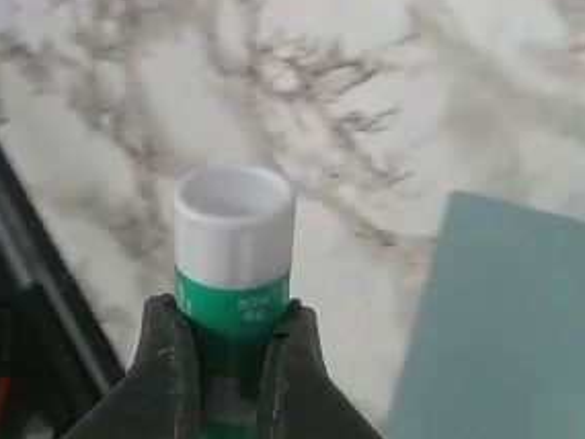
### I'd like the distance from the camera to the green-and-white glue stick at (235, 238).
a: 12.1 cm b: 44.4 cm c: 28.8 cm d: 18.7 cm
a

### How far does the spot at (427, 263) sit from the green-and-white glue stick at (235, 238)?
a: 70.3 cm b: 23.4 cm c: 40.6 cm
b

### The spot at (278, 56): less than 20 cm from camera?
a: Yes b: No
b

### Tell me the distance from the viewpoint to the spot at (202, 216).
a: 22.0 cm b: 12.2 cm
b

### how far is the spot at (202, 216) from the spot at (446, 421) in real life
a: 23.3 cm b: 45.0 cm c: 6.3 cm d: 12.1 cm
a

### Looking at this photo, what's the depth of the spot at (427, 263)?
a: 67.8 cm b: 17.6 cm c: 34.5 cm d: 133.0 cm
c

